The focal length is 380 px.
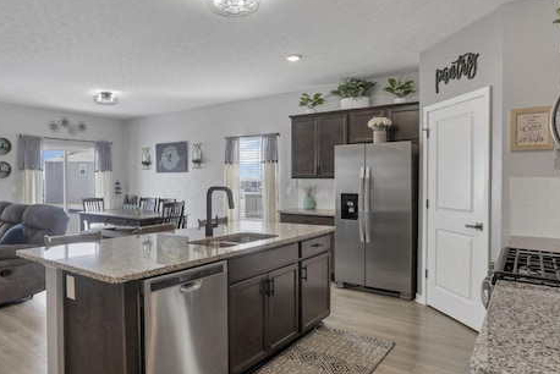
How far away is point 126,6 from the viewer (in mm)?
2893

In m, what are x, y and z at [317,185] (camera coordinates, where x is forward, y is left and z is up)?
(5.82, -0.54, 0.03)

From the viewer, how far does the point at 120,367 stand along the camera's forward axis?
1.72 metres

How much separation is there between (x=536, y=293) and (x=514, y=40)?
8.21ft

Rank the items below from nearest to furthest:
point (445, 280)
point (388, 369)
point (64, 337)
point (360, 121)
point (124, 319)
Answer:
point (124, 319) → point (64, 337) → point (388, 369) → point (445, 280) → point (360, 121)

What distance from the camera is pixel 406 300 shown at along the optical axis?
4.36 m

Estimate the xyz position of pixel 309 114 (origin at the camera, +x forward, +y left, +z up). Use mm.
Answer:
(5388, -397, 1014)

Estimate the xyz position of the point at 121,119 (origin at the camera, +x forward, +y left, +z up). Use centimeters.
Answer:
(817, 354, 152)

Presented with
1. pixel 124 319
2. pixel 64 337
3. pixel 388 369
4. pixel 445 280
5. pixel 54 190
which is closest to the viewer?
pixel 124 319

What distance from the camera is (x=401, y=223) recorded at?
172 inches

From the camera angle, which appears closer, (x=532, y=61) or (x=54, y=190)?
(x=532, y=61)

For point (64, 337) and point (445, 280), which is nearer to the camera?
point (64, 337)

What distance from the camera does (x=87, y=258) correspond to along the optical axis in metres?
1.97

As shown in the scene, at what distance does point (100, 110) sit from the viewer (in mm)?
7170

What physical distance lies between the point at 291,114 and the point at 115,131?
4.31m

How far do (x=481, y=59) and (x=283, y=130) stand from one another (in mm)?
3176

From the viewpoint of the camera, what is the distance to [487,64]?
134 inches

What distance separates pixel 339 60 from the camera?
4.54 m

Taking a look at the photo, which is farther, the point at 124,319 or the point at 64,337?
the point at 64,337

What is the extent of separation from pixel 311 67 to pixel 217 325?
354 cm

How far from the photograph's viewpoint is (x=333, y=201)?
225 inches

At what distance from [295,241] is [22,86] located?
4696 mm

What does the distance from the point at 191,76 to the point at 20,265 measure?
9.99 feet
